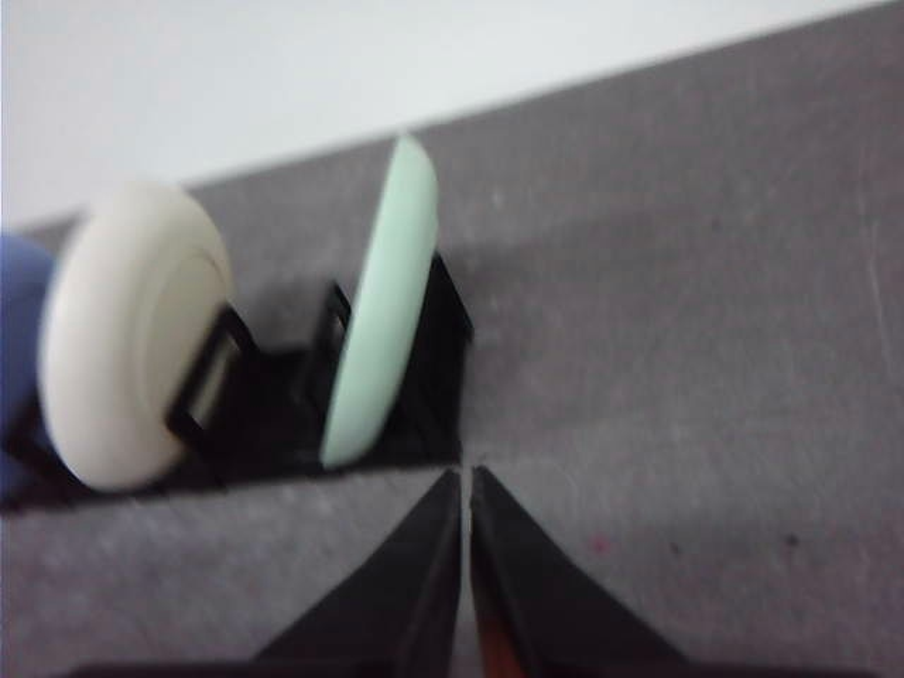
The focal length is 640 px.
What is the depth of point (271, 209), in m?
0.720
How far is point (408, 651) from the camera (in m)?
0.069
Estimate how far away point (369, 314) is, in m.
0.290
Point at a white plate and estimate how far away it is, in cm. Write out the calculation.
Position in the image: (143, 281)
Edge pixels: (81, 479), (172, 188)
Size in pixels = √((172 - 81)² + (479 - 188)²) = 305 px
True size ≈ 18.3 cm
Distance = focal length × true size / size in pixels = 640 × 18.3 / 305 = 38.4 cm
